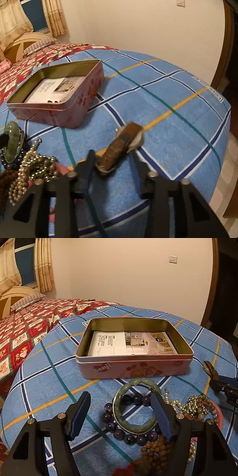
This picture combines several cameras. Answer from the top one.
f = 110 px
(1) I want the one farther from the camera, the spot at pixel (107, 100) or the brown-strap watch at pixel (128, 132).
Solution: The spot at pixel (107, 100)
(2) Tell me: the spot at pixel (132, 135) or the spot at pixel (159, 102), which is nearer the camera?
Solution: The spot at pixel (132, 135)
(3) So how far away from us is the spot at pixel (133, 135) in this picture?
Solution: Around 12.7 cm
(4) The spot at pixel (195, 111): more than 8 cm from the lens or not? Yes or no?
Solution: Yes
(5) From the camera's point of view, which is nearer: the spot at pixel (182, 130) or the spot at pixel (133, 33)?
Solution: The spot at pixel (182, 130)
